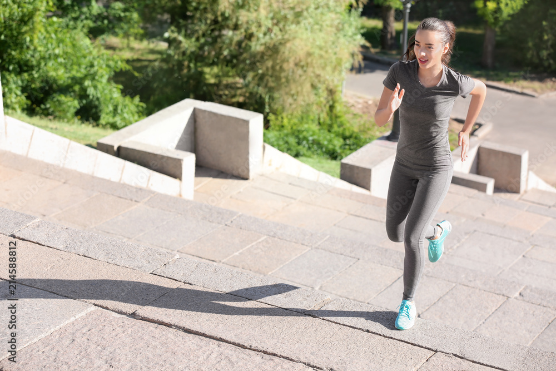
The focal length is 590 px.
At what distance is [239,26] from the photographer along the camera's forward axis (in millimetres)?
13516

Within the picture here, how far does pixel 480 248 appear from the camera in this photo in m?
6.10

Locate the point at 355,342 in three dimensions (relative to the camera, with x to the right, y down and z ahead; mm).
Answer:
(421, 853, 3178)

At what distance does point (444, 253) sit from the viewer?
5.83m

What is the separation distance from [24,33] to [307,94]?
6.26 metres

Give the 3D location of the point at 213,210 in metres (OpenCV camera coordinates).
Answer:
(-0.60, 0.23, 5.41)

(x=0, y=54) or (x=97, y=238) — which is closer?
(x=97, y=238)

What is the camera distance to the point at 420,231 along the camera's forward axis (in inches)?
131

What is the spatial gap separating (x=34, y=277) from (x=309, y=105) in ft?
35.7

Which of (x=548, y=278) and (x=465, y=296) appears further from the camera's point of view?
(x=548, y=278)

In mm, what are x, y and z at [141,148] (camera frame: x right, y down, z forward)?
(-1544, -415, 6629)

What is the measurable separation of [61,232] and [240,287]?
4.87 ft

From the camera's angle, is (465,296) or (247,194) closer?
(465,296)

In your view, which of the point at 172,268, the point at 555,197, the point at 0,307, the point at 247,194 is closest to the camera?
the point at 0,307

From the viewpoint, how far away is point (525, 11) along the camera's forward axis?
19844mm

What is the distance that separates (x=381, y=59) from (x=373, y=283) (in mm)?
17651

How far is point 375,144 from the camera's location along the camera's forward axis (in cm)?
914

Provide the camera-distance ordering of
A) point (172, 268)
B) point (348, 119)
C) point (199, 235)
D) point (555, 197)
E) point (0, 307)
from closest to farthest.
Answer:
point (0, 307) → point (172, 268) → point (199, 235) → point (555, 197) → point (348, 119)

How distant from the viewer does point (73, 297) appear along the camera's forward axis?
350cm

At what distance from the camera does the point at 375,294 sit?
4.45 meters

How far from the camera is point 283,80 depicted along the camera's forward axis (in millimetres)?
13320

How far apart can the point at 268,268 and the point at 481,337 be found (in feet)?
5.98

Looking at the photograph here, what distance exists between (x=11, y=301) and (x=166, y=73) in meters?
12.4
